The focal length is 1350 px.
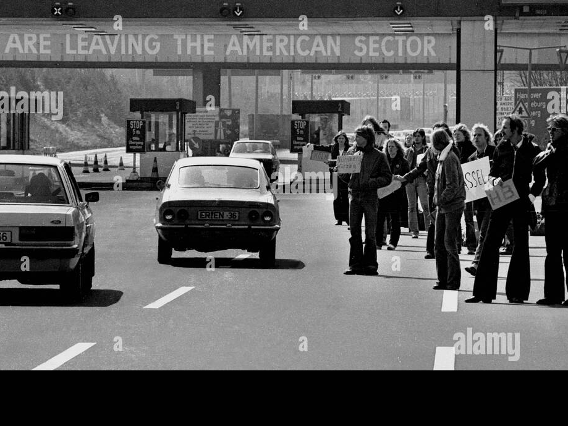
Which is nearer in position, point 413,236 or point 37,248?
point 37,248

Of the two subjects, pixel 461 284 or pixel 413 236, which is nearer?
pixel 461 284

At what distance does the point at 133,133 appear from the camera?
142 feet

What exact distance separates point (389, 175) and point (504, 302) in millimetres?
3051

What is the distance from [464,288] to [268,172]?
1094 inches

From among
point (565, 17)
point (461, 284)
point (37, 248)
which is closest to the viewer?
point (37, 248)

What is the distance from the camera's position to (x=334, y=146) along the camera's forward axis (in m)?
22.3

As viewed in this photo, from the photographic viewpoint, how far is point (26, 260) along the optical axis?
11989 mm

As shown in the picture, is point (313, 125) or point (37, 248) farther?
point (313, 125)

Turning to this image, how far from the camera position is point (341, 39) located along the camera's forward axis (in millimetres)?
65216

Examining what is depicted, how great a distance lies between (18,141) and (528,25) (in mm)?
19237

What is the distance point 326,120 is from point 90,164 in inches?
1161

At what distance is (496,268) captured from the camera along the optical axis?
12.6 m

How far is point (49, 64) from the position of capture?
6937 cm

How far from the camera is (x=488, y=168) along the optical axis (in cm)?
1353

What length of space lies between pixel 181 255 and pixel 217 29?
55.6 feet

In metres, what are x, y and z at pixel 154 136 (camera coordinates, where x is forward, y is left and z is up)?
(44.13, 4.25, 2.49)

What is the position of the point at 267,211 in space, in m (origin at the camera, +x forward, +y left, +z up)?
(16.19, 0.19, 0.02)

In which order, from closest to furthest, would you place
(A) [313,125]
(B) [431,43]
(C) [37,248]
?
(C) [37,248]
(A) [313,125]
(B) [431,43]

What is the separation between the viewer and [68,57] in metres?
66.8

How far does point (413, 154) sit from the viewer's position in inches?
812

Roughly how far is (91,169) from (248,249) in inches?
1870

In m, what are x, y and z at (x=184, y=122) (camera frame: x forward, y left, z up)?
(44.68, 3.30, 3.01)
